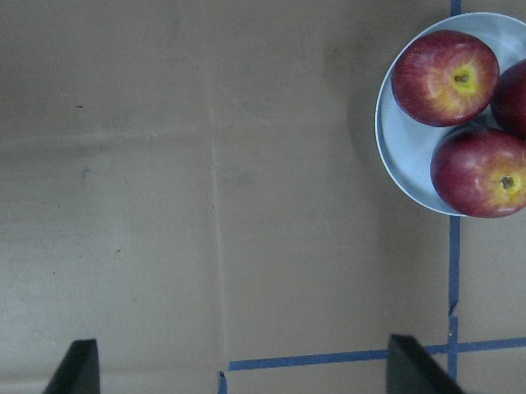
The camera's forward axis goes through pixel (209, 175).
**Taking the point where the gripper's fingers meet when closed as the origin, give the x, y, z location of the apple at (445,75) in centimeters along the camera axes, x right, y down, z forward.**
(17.6, -13.8, 21.1)

